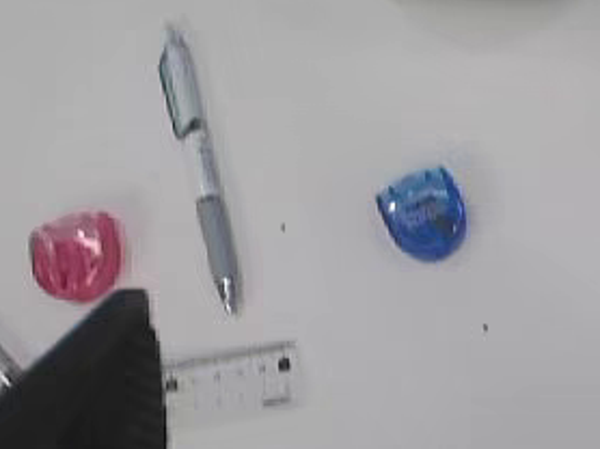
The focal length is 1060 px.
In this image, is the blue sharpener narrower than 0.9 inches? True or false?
False.

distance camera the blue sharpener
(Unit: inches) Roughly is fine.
The camera sees the blue sharpener at a depth of 19 inches.

